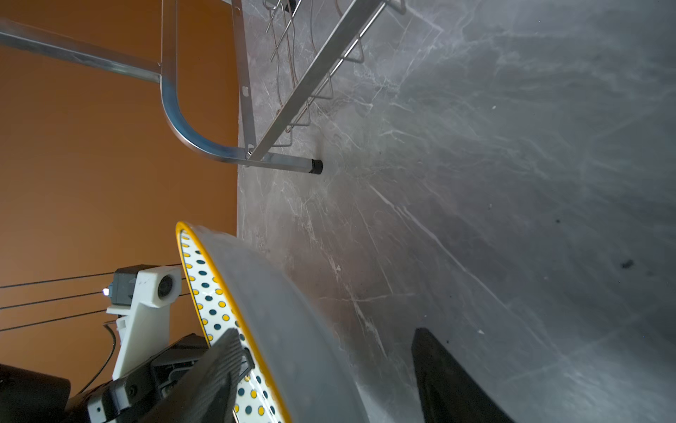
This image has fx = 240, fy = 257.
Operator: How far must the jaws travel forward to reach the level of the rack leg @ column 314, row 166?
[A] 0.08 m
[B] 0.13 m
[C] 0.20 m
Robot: C
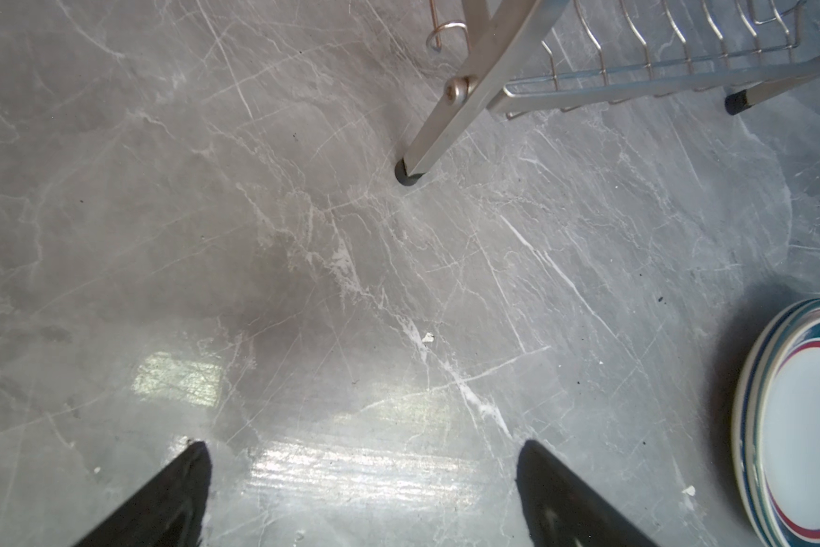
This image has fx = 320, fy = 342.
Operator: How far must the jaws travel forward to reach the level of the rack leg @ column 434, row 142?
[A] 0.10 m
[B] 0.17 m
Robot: A
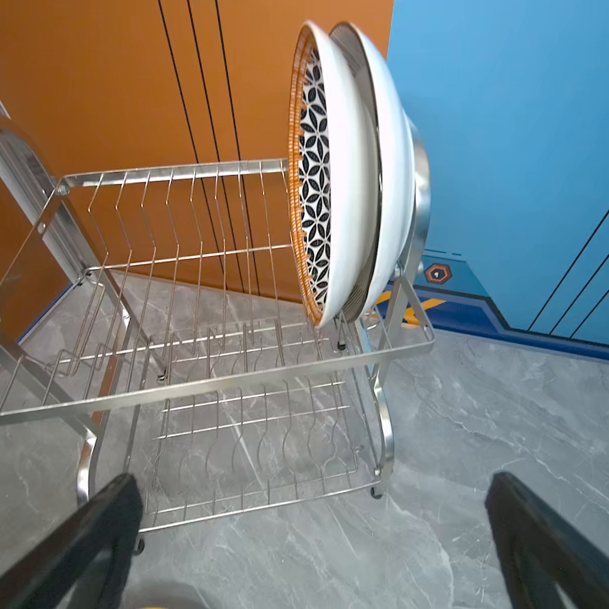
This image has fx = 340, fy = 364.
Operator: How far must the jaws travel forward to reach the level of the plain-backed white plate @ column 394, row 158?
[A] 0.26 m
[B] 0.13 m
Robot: B
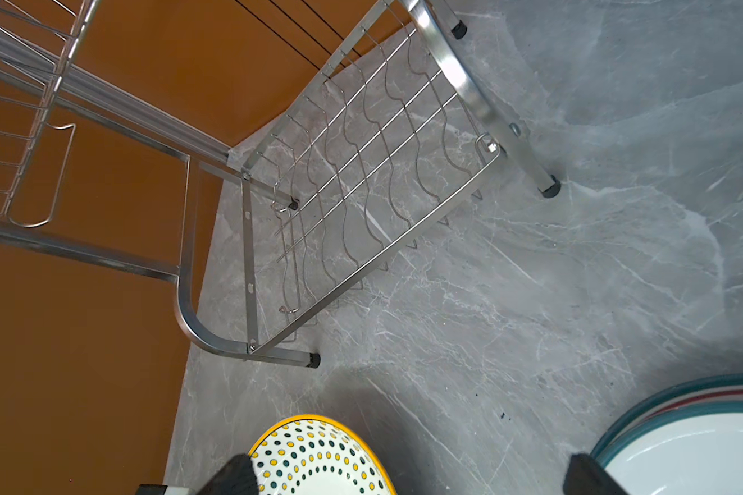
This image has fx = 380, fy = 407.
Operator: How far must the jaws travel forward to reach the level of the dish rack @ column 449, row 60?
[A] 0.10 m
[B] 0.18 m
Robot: B
